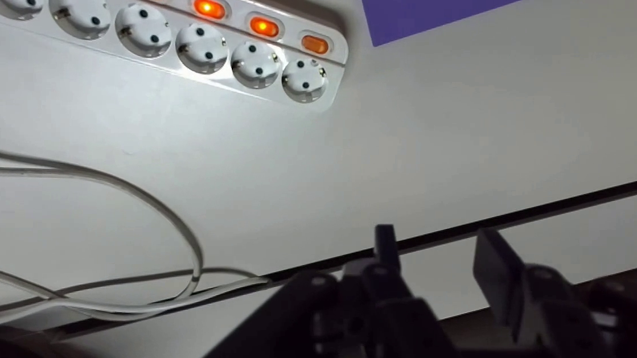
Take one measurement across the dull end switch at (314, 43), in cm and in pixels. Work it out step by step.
Real span ~ 2.3 cm
Opposite edges: (302, 38), (328, 50)
Apparent span = sqrt((328 - 302)**2 + (50 - 38)**2) = 29 px
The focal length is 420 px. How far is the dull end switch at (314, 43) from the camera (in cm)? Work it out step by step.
Distance from the camera = focal length * real span / apparent span = 420 * 2.3 / 29 = 33.3 cm
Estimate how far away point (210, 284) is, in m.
0.510
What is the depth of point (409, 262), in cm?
55.3
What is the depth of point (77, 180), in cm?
40.5
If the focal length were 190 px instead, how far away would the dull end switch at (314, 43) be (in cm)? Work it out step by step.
Distance from the camera = focal length * real span / apparent span = 190 * 2.3 / 29 = 15.1 cm
